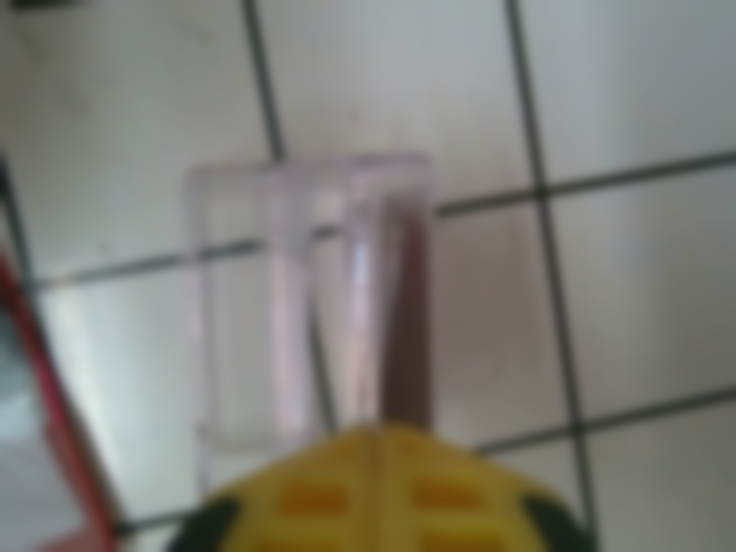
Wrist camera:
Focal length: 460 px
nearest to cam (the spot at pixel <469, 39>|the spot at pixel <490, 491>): spot at pixel <490, 491>
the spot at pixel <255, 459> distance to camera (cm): 17.9
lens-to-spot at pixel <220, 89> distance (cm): 16.9
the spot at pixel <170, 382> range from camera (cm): 17.5
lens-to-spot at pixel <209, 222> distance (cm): 17.2
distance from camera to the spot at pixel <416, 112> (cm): 17.6
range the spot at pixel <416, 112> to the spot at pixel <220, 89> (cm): 7.5
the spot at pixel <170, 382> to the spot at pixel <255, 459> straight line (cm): 4.5
